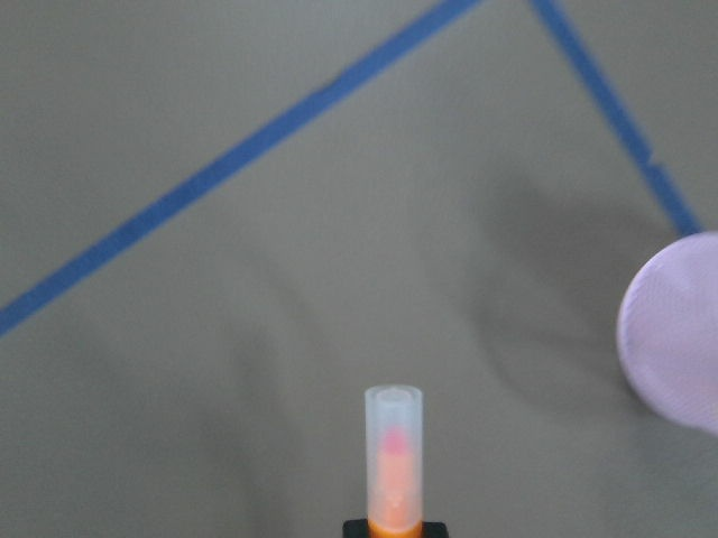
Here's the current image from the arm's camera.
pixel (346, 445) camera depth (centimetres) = 26.1
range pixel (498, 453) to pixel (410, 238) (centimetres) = 11.8
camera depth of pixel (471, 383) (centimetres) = 26.4
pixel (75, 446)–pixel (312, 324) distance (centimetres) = 13.3
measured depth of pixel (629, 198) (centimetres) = 26.9
